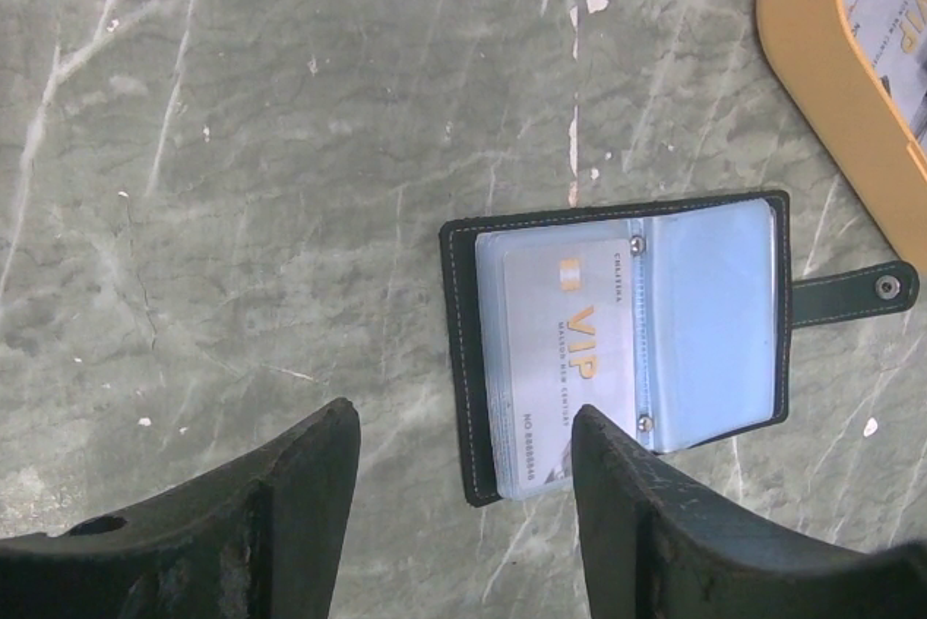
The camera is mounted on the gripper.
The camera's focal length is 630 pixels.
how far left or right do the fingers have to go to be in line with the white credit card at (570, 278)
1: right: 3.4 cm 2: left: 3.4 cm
1
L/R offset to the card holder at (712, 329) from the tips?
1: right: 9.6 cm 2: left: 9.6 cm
1
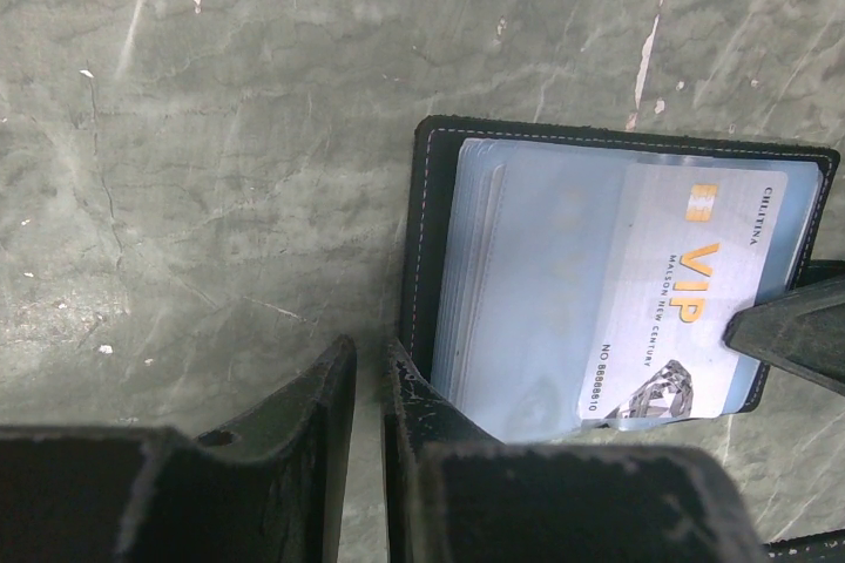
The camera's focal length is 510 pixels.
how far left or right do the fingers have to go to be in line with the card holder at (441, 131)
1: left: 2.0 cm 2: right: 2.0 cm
2
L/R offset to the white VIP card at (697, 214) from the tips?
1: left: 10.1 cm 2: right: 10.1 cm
2
